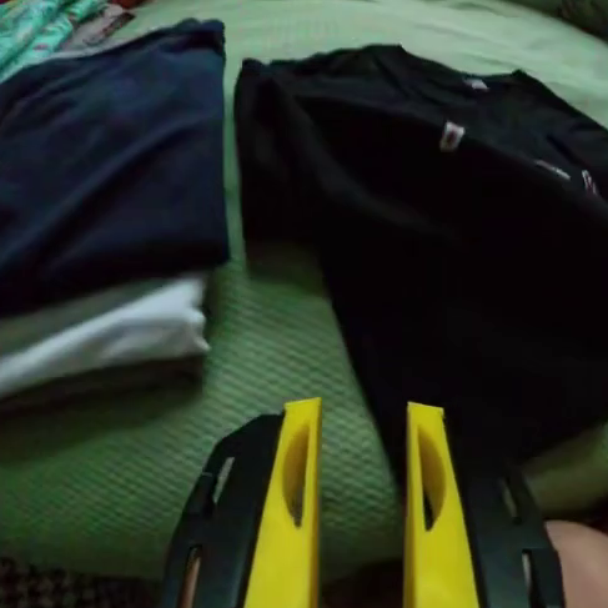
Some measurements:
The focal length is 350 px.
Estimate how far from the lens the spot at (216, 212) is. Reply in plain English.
Roughly 276 mm from the viewpoint.
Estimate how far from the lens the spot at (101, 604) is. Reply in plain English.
Roughly 415 mm from the viewpoint.
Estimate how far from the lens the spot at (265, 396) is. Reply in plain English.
Roughly 249 mm from the viewpoint.
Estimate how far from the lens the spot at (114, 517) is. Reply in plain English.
Roughly 220 mm from the viewpoint.
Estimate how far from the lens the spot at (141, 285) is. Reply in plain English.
Roughly 261 mm from the viewpoint.
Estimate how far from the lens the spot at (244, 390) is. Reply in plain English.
Roughly 251 mm from the viewpoint.
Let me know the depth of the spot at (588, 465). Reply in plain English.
212 mm or so.
